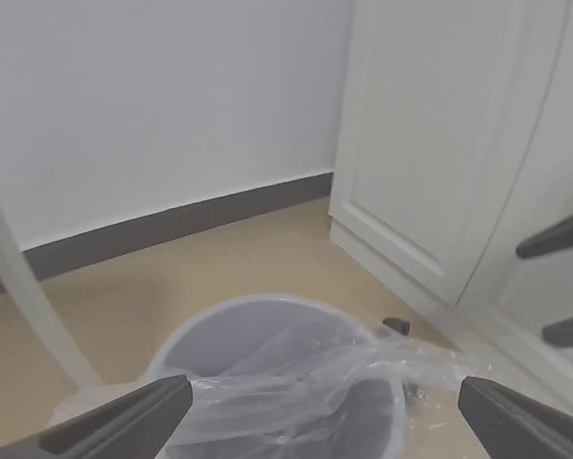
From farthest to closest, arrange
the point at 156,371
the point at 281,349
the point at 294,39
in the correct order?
the point at 294,39
the point at 281,349
the point at 156,371

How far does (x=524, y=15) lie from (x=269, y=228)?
0.757 m

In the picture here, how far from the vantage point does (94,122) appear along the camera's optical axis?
0.556 meters

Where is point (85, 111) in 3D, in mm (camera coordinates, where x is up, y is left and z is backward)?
(240, 417, -535)

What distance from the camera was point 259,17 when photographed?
0.619m

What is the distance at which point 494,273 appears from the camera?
16.57 inches

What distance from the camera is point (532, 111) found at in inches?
12.13

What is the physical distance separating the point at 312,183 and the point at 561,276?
759 millimetres

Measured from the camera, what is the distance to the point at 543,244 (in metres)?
0.187

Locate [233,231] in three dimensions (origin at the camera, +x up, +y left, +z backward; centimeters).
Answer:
(-0.6, 15.1, -85.1)

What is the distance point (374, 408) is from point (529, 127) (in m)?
0.411

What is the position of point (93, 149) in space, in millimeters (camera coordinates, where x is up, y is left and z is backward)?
(172, 419, -583)

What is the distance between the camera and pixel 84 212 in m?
0.634

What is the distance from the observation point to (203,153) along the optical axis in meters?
0.733

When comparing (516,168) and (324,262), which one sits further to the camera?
(324,262)

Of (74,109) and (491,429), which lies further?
(74,109)

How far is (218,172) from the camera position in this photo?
2.564 ft

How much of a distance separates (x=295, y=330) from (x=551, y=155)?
41.2cm

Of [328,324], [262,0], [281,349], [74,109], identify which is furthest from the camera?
[262,0]

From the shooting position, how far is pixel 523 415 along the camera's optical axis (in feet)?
0.177

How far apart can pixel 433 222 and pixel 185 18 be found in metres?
0.652

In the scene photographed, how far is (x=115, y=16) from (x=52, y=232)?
48.4cm

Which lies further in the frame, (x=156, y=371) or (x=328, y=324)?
(x=328, y=324)
